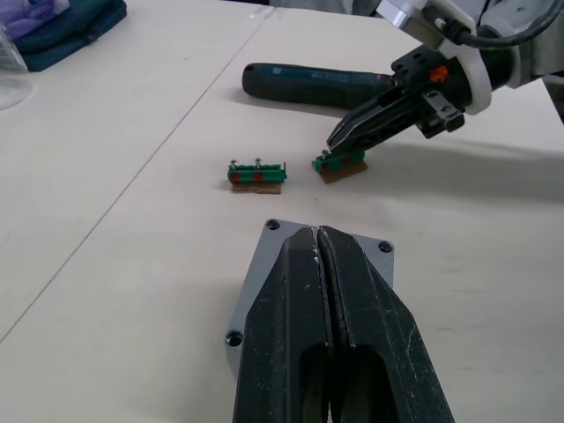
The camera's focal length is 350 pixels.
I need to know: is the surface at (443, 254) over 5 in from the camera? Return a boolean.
true

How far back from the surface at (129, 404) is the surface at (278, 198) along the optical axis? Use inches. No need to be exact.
about 4 in

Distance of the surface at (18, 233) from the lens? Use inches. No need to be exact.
about 10 in

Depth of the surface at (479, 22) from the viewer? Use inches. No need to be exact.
about 10 in

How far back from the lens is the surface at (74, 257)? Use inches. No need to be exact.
about 10 in

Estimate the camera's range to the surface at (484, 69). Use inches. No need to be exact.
about 10 in

